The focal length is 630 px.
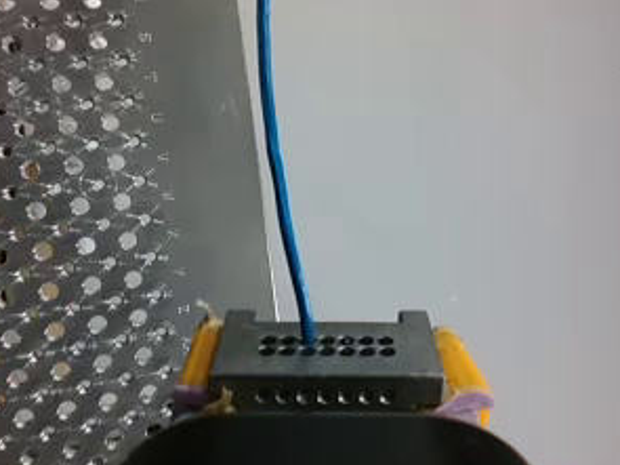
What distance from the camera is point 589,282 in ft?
3.79

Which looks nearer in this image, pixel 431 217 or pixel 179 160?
pixel 179 160

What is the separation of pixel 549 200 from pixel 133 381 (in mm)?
964

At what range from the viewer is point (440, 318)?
3.458 feet

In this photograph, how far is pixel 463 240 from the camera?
3.522ft

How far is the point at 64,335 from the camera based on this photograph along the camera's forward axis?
1.053ft

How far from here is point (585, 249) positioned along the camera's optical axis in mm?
1153

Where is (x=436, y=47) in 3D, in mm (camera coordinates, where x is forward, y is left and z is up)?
(1077, -213, 312)

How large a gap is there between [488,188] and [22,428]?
0.92 metres

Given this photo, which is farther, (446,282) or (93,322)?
(446,282)

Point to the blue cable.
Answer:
(278,171)

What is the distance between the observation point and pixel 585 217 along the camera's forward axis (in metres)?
1.15

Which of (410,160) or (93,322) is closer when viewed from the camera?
(93,322)

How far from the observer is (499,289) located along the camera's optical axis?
3.588 feet

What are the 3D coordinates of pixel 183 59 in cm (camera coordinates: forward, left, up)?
(33.5, 6.6, 9.0)

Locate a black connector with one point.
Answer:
(324, 346)

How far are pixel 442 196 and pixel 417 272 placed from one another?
13.6cm

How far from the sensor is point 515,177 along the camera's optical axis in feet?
3.64

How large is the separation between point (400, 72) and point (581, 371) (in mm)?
633
